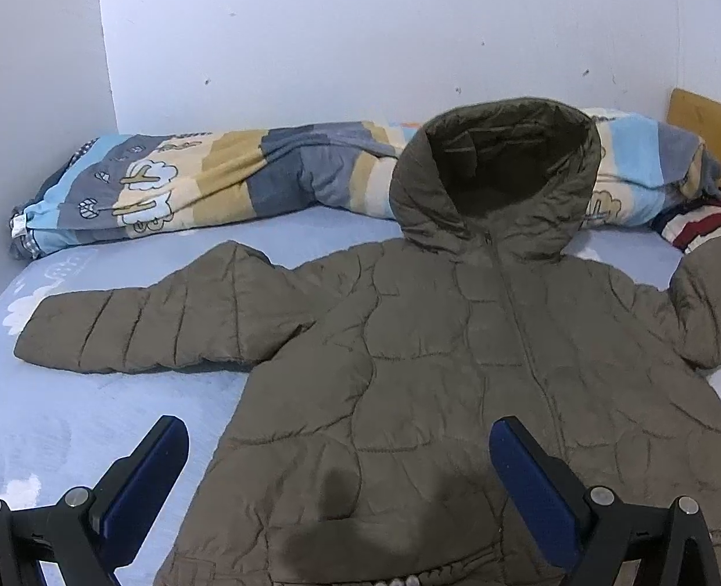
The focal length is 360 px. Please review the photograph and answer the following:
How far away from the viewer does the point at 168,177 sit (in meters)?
0.573

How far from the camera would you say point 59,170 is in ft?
2.009

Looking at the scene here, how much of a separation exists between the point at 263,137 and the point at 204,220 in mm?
214

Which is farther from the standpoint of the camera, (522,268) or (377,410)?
(522,268)

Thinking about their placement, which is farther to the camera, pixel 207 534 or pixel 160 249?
pixel 160 249

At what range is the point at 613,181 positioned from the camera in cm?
52.7

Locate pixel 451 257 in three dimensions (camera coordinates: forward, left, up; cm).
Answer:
(43.4, -11.3, 4.4)

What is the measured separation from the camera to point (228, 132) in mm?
730

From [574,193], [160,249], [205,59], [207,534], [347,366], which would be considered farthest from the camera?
[205,59]

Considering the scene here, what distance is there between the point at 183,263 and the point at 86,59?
852mm

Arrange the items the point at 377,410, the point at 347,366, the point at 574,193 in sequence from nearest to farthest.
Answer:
the point at 377,410 → the point at 347,366 → the point at 574,193

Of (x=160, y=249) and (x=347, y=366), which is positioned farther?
(x=160, y=249)

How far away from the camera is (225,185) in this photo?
55.0 cm

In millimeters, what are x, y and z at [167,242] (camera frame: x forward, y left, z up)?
(547, 329, 91)

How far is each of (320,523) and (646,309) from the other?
0.439 metres

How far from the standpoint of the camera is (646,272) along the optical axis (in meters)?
0.465

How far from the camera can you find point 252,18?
2.388ft

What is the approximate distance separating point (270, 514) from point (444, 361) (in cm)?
18.0

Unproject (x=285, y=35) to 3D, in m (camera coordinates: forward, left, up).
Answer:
(0.767, 0.188, 0.698)

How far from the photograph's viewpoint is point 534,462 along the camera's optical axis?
3.03 inches

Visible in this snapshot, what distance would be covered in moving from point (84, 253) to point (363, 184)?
54.2 cm

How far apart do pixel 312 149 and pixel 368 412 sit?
0.457 m

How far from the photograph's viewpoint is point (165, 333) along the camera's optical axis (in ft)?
1.066
